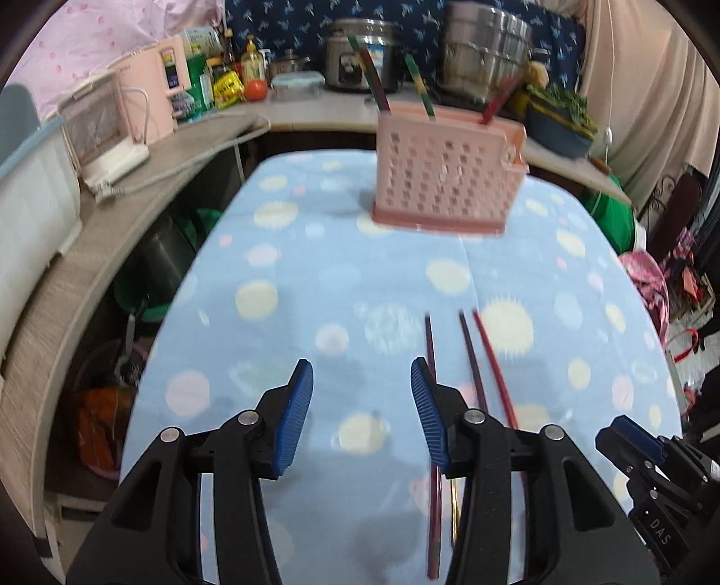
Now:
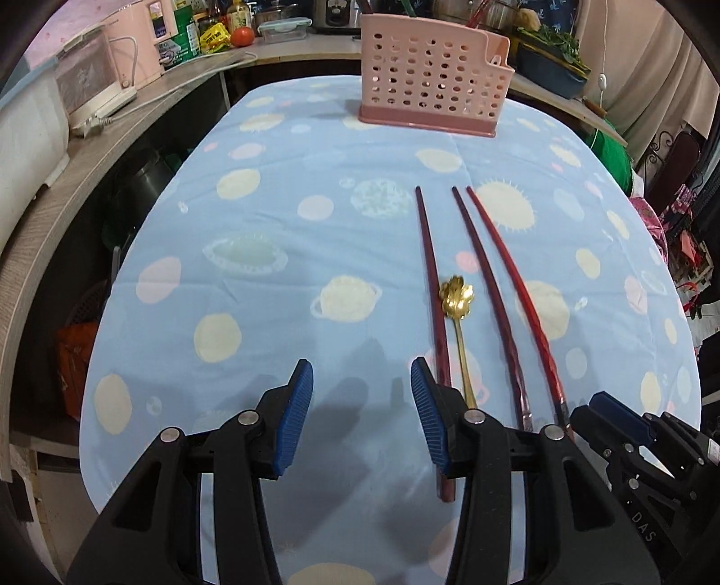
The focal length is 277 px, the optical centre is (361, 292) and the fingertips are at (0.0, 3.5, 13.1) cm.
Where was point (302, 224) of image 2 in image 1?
[320, 358]
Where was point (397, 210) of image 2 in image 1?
[407, 343]
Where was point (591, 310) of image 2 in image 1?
[574, 421]
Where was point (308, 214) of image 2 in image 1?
[326, 346]
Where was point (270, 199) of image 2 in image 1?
[288, 324]
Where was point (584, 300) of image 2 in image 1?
[569, 412]
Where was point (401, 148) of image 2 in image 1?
[413, 263]
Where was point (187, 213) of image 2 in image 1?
[208, 326]
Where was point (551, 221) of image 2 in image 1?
[550, 335]
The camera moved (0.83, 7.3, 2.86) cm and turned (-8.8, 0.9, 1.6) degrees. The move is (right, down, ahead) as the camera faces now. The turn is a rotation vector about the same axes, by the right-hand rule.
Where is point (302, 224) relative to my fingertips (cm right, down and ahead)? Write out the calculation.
In image 1: (320, 358)
Lens distortion: small
Without the rotation = (320, 358) rotated by (8.8, -0.9, -1.6) degrees = (318, 316)
Disparity in y = 316 - 224 = 92 px
Pixels from centre = 316 - 292 = 24 px
Depth = (focal length · move down - pixels from centre · move ahead) / disparity = (277 · 7.3 - 24 · 2.86) / 92 = (2022.1 - 68.64) / 92 = 1953.46 / 92 = 21.2 cm
Right of the camera = (x - centre x) · depth / focal length = (302 - 361) · 21.2 / 277 = -4.5 cm
Down from the camera = (y - centre y) · depth / focal length = (224 - 292) · 21.2 / 277 = -5.2 cm
From the fingertips = (right, down, depth) - fingertips = (-4.5, -5.2, 21.2) - (0.0, 3.5, 13.1) = (-4.5, -8.7, 8.1) cm
Is that point where the fingertips would close? no
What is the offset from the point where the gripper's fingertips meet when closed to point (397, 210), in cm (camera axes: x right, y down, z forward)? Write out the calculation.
In image 1: (407, 343)
Lens distortion: small
Without the rotation = (407, 343) rotated by (8.8, -0.9, -1.6) degrees = (403, 299)
Disparity in y = 299 - 210 = 89 px
Pixels from centre = 299 - 292 = 7 px
Depth = (focal length · move down - pixels from centre · move ahead) / disparity = (277 · 7.3 - 7 · 2.86) / 89 = (2022.1 - 20.02) / 89 = 2002.08 / 89 = 22.5 cm
Right of the camera ≈ 3.1 cm
Down from the camera ≈ -6.8 cm
From the fingertips = (right, down, depth) - fingertips = (3.1, -6.8, 22.5) - (0.0, 3.5, 13.1) = (3.1, -10.3, 9.4) cm
Is that point where the fingertips would close? no
